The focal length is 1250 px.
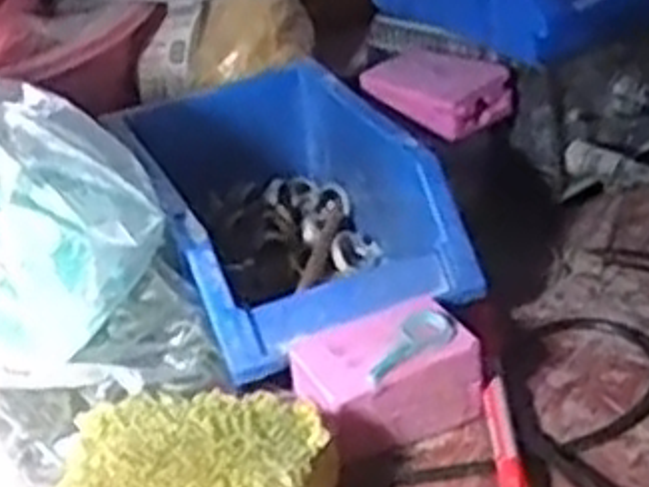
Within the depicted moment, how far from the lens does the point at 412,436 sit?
51.5 centimetres

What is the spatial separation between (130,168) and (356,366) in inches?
4.98

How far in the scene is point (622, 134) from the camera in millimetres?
661

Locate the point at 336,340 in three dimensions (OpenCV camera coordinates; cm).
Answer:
(0.5, 4.0, 52.2)

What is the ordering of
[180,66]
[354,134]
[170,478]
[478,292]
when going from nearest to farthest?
[170,478] < [478,292] < [354,134] < [180,66]

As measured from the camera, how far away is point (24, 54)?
65.2 centimetres

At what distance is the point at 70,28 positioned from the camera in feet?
2.178

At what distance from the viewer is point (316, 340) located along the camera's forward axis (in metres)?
0.522

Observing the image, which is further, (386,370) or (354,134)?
(354,134)

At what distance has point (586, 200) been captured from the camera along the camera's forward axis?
2.167 feet

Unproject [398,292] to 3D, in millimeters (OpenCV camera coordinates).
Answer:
(32, 21, 554)

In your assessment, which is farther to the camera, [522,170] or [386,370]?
[522,170]

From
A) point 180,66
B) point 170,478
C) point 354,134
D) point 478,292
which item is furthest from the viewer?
point 180,66

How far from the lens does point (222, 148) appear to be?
0.669m

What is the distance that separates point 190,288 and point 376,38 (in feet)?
0.788

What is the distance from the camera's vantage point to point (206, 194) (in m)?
0.659

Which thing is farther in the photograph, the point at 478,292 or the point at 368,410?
the point at 478,292

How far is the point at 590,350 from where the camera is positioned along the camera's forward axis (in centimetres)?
55.5

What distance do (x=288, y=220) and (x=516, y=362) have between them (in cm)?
14.5

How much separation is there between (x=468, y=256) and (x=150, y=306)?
141 mm

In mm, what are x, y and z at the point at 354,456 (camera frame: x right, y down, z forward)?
(12, 84, 497)

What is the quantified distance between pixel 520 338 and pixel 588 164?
113 millimetres

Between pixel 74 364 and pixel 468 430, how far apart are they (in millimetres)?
163
